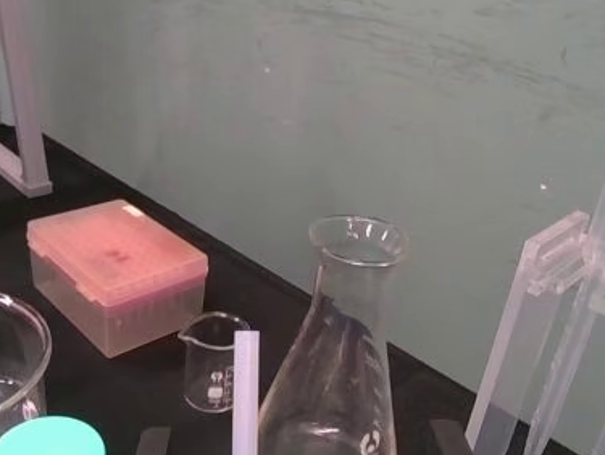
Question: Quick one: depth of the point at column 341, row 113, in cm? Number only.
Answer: 80

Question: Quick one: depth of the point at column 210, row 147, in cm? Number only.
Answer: 100

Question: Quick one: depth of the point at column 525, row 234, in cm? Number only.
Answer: 67

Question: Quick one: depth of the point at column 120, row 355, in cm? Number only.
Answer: 42

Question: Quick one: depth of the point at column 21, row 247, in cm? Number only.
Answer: 53

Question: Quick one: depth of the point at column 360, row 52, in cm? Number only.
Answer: 76

